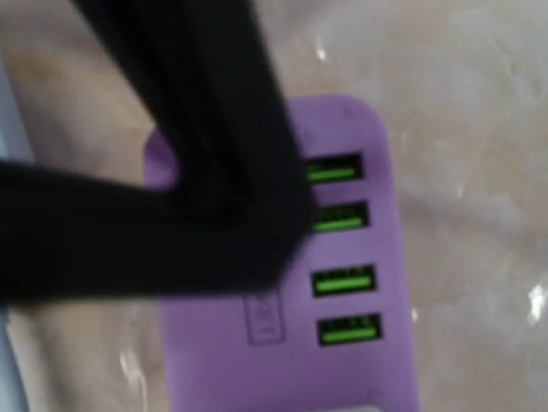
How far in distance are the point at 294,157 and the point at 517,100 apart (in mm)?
100

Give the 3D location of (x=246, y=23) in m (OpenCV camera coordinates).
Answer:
(-0.003, -0.020, 0.062)

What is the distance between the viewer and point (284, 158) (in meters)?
0.075

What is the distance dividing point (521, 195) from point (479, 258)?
20 millimetres

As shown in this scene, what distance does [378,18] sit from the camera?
5.92 inches

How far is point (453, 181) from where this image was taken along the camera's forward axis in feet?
0.483

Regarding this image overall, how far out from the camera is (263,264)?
0.260 feet

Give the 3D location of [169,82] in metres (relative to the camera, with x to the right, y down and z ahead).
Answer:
(-0.013, -0.016, 0.073)

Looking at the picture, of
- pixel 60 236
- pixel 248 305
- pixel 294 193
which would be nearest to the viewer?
pixel 60 236

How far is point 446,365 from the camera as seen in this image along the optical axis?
0.143 meters

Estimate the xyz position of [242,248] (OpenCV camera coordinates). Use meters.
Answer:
(-0.004, 0.005, 0.075)

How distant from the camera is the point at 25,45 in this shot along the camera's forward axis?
143 millimetres

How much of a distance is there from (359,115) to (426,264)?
50 millimetres

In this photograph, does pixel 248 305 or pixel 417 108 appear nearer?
pixel 248 305

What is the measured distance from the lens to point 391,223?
0.112 meters

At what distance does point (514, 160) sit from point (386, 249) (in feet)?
0.196

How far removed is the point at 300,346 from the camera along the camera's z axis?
0.109m

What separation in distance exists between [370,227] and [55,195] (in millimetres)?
66

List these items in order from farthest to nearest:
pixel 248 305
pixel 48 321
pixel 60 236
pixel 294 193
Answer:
pixel 48 321 → pixel 248 305 → pixel 294 193 → pixel 60 236

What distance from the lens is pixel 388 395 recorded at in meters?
0.108

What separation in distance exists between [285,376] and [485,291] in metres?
0.065

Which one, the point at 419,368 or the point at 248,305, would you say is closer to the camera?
the point at 248,305

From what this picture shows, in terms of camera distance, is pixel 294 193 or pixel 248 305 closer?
pixel 294 193
